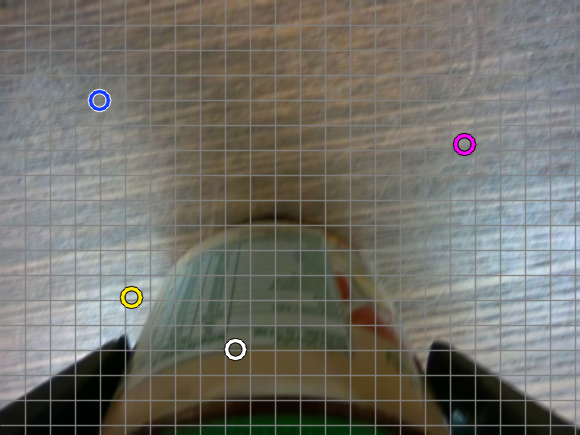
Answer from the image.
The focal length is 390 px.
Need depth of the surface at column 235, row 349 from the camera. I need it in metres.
about 0.065 metres
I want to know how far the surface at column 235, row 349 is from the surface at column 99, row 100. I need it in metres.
about 0.067 metres
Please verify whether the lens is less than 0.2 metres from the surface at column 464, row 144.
yes
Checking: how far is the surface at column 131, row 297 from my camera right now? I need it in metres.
about 0.116 metres
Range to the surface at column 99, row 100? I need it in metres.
about 0.092 metres
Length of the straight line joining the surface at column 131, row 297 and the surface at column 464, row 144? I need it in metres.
about 0.103 metres
